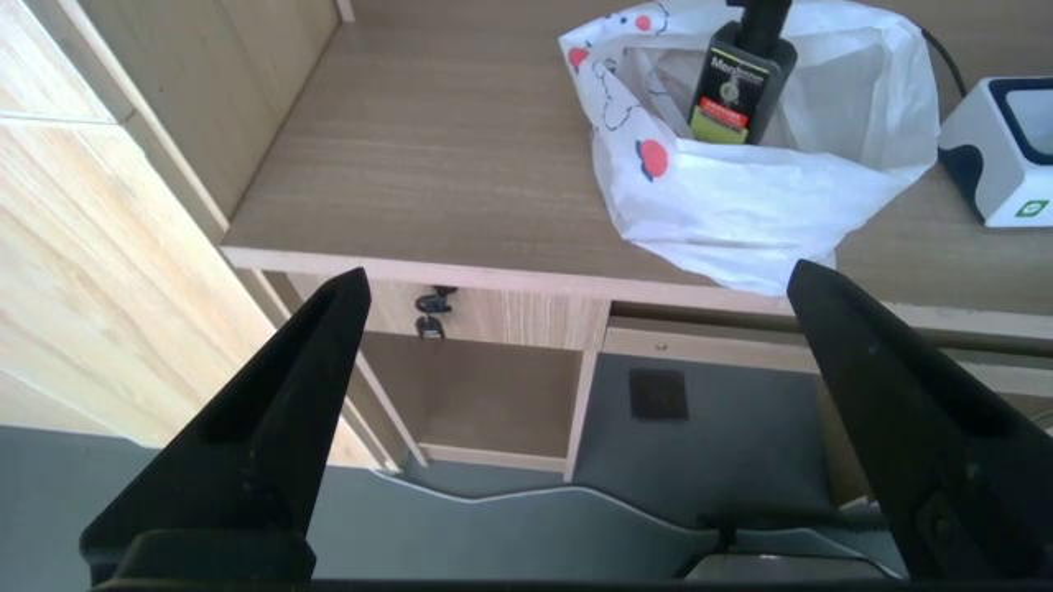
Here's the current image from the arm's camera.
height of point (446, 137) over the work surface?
~0 inches
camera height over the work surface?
~13 inches
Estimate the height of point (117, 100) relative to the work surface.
~5 inches
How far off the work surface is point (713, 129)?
~1 inch
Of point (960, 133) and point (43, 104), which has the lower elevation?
point (960, 133)
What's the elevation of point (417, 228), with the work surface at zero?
~0 inches
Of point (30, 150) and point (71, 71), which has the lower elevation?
point (30, 150)
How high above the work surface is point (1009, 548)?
~10 inches
